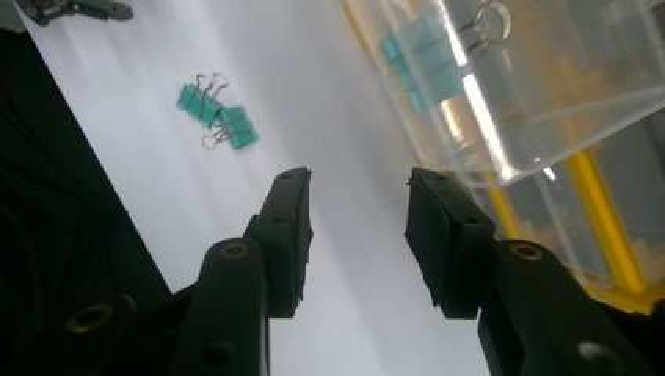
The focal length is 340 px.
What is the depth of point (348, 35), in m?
0.391
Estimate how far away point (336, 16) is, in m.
0.388
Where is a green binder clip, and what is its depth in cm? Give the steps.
Location: (201, 105)
Opposite edges: (191, 114), (218, 73)
Size in the image = √((218 - 191)² + (114 - 73)²) = 49 px
Real size ≈ 5.4 cm
Distance from the camera = focal length · real size / size in the image = 340 · 5.4 / 49 = 37.5 cm
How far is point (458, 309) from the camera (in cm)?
8.3
